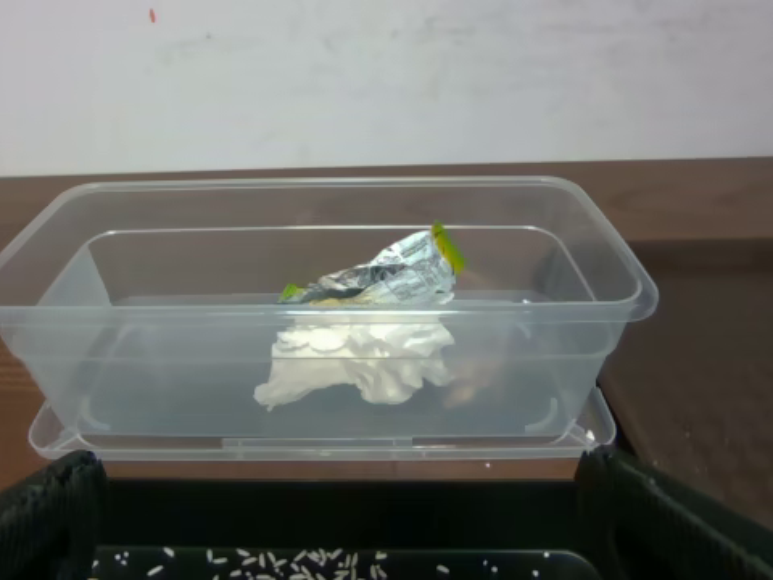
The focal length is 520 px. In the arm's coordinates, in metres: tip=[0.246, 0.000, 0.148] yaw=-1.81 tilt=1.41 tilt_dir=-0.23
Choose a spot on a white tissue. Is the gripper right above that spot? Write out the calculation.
White tissue: at (379, 356)
Spot straight below the gripper: below the picture
Gap right in the picture ~ 0.018 m
Gap up in the picture ~ 0.126 m
Picture right, in the arm's axes = (cos(yaw), sin(yaw)) = (cos(-1.81), sin(-1.81)) = (-0.237, -0.972)
Picture up, in the arm's axes = (-sin(yaw), cos(yaw)) = (0.972, -0.237)
Move = gap right * picture right + gap up * picture up = 0.018 * (-0.237, -0.972) + 0.126 * (0.972, -0.237) = (0.118, -0.047) m
Goal = tip + move = (0.246, 0.000) + (0.118, -0.047) = (0.364, -0.047) m
Distance to move = sqrt(0.118**2 + (-0.047)**2) = 0.127 m
Lined up (within 0.02 m)? 0.127 >= 0.02, so no
